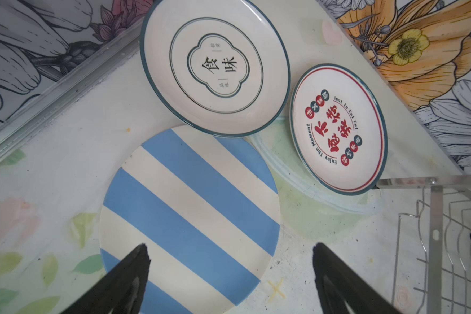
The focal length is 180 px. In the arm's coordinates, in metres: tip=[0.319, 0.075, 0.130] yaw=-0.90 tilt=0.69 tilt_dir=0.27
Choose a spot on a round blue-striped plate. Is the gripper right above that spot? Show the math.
Round blue-striped plate: at (191, 200)
Where the gripper would land: (202, 217)
Gap right in the picture: about -0.013 m
Gap up in the picture: about 0.018 m
Picture right, in the arm's axes = (cos(yaw), sin(yaw)) = (cos(-0.90), sin(-0.90)) = (0.622, -0.783)
Picture up, in the arm's axes = (-sin(yaw), cos(yaw)) = (0.783, 0.622)
Move = gap right * picture right + gap up * picture up = -0.013 * (0.622, -0.783) + 0.018 * (0.783, 0.622) = (0.006, 0.021) m
Target = tip + move = (0.319, 0.075) + (0.006, 0.021) = (0.325, 0.096) m
Length of the move = sqrt(0.006^2 + 0.021^2) = 0.022 m
Lined up (within 0.02 m)? 0.022 >= 0.02, so no
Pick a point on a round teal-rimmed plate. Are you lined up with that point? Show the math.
Round teal-rimmed plate: at (214, 56)
Where the gripper would land: (202, 217)
Gap right in the picture: about 0.012 m
Gap up in the picture: about 0.196 m
Picture right, in the arm's axes = (cos(yaw), sin(yaw)) = (cos(-0.90), sin(-0.90)) = (0.622, -0.783)
Picture up, in the arm's axes = (-sin(yaw), cos(yaw)) = (0.783, 0.622)
Move = gap right * picture right + gap up * picture up = 0.012 * (0.622, -0.783) + 0.196 * (0.783, 0.622) = (0.161, 0.113) m
Target = tip + move = (0.319, 0.075) + (0.161, 0.113) = (0.480, 0.188) m
Length of the move = sqrt(0.161^2 + 0.113^2) = 0.197 m
Lined up (within 0.02 m)? 0.197 >= 0.02, so no
